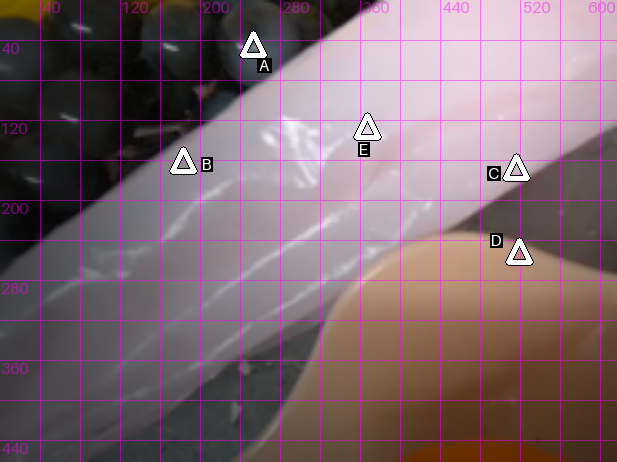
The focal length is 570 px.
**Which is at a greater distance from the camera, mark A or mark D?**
Mark A.

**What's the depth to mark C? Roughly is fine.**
Around 0.10 m.

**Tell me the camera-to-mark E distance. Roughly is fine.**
Around 0.10 m.

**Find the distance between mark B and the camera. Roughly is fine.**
Around 0.11 m.

